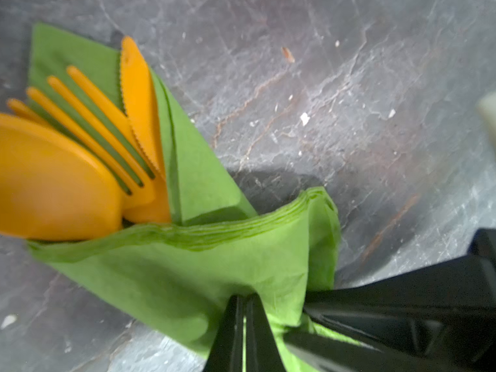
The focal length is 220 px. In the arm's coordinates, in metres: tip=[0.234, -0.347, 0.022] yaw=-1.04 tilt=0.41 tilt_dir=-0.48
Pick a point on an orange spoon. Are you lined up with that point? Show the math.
Orange spoon: at (12, 174)
Spot straight below the gripper: (232, 289)
Error right in the picture ≈ -0.067 m
Error up in the picture ≈ 0.060 m
Picture right, in the arm's axes = (cos(yaw), sin(yaw)) = (cos(-1.04), sin(-1.04)) = (0.506, -0.862)
Picture up, in the arm's axes = (-sin(yaw), cos(yaw)) = (0.862, 0.506)
Move = error right × picture right + error up × picture up = -0.067 × (0.506, -0.862) + 0.060 × (0.862, 0.506) = (0.018, 0.088) m
Target = tip + move = (0.234, -0.347) + (0.018, 0.088) = (0.252, -0.259) m
Length of the move = √(0.018² + 0.088²) = 0.090 m
Lined up (within 0.02 m)? 0.090 ≥ 0.02, so no
